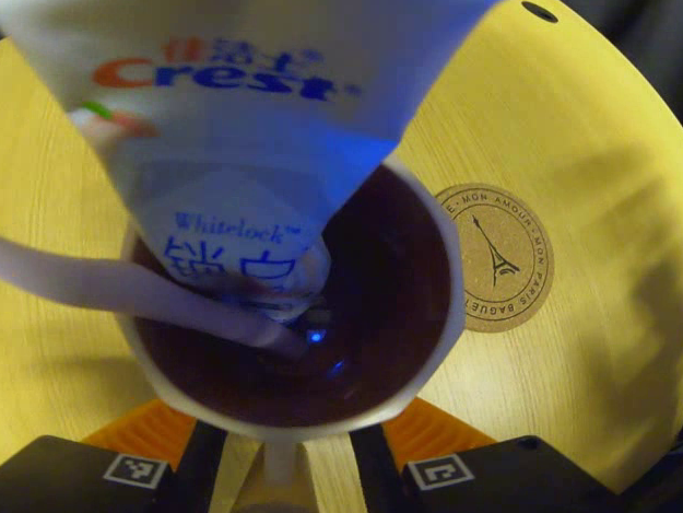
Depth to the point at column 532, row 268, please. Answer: 19.2cm from the camera.
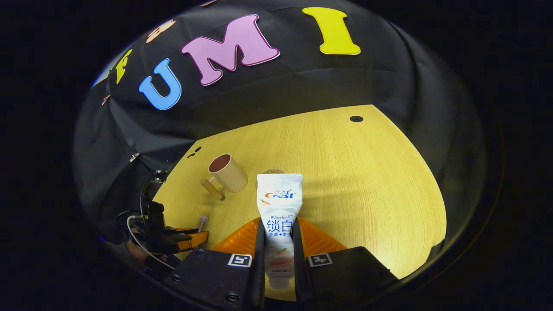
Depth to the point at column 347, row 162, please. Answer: 32.0cm from the camera.
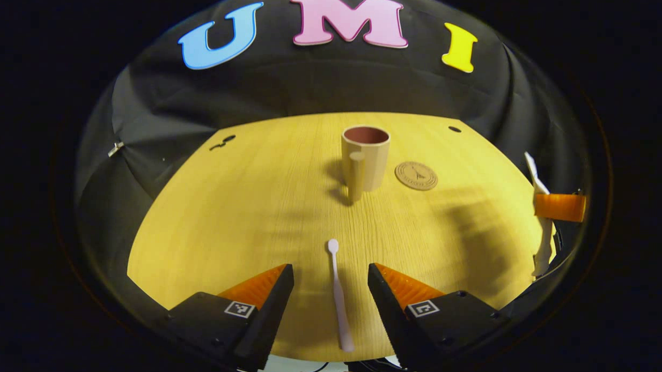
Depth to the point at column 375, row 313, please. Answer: 14.1cm from the camera.
